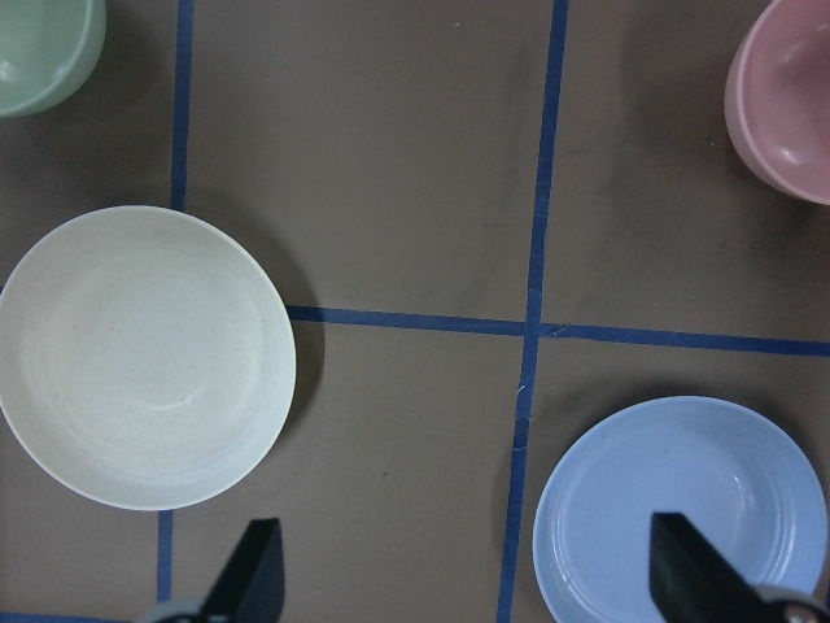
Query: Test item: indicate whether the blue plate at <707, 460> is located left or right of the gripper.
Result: Right
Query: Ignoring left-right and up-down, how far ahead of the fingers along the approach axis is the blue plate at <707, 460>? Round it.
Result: Around 26 centimetres
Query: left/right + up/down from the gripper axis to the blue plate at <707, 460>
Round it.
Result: Right by 19 centimetres, down by 8 centimetres
